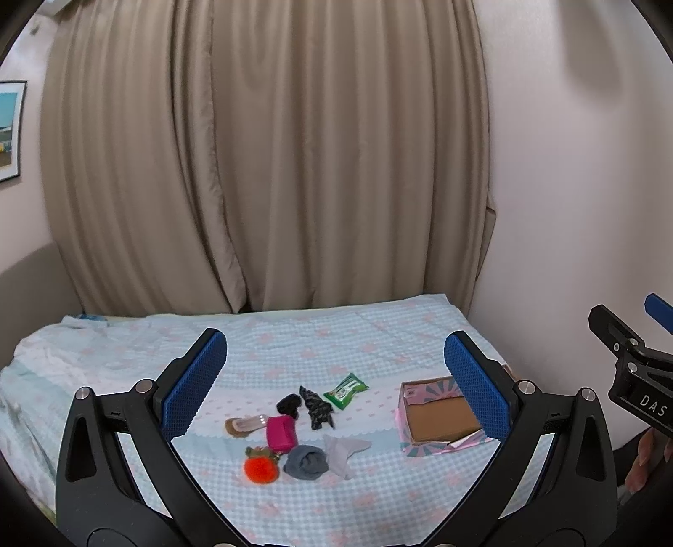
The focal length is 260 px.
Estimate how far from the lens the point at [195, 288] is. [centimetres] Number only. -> 98.3
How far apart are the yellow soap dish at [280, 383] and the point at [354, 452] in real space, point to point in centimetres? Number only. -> not in this picture
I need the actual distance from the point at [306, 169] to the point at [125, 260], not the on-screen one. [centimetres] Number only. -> 89.4
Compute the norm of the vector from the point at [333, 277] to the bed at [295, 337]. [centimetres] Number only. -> 31.1
